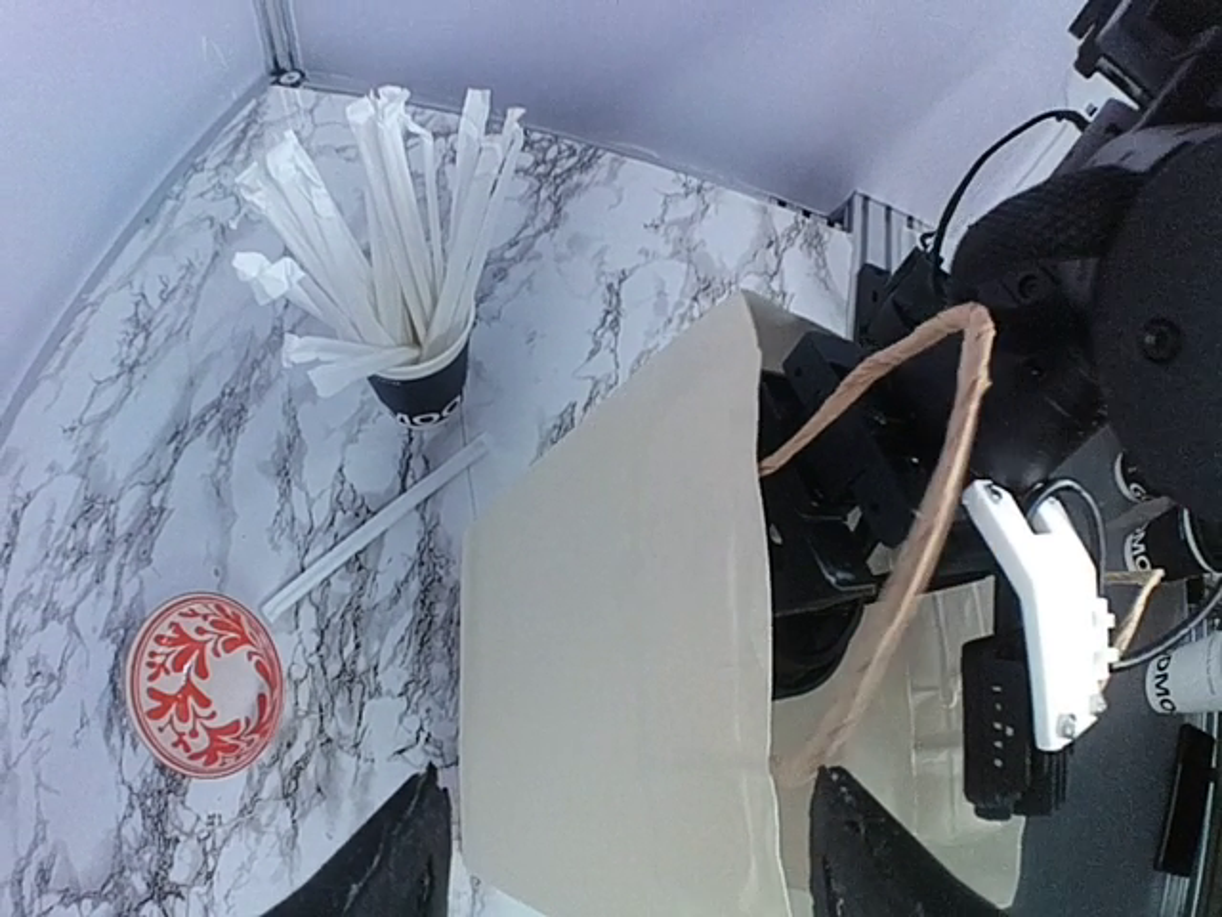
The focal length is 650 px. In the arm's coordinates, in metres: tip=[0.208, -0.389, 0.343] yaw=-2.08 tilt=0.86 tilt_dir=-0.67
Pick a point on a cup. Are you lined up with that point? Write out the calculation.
Cup: pixel (422, 392)
Going straight down, the gripper lands at: (541, 754)
Error right in the image ≈ -0.086 m
Error up in the image ≈ 0.221 m
Image right, in the arm's axes = (cos(yaw), sin(yaw)) = (cos(-2.08), sin(-2.08)) = (-0.487, -0.873)
Image up, in the arm's axes = (-sin(yaw), cos(yaw)) = (0.873, -0.487)
Move = error right × image right + error up × image up = -0.086 × (-0.487, -0.873) + 0.221 × (0.873, -0.487) = (0.235, -0.033) m
Goal = tip + move = (0.208, -0.389) + (0.235, -0.033) = (0.443, -0.422) m
Length of the move = √(0.235² + (-0.033)²) = 0.237 m
Lined up (within 0.02 m)? 0.237 ≥ 0.02, so no
